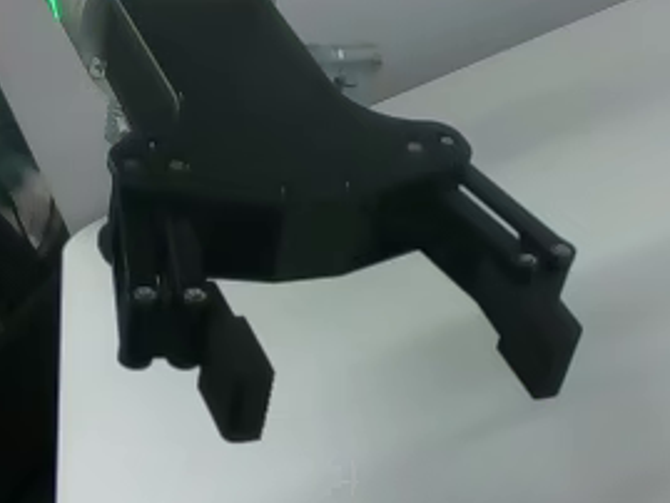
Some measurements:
the point at (43, 65) camera range	802mm
range to the point at (618, 138)	648mm
the point at (275, 295) distance from viewpoint	630mm
sensor-to-point at (382, 277) distance	607mm
depth at the point at (387, 432)	497mm
the point at (66, 170) camera distance	822mm
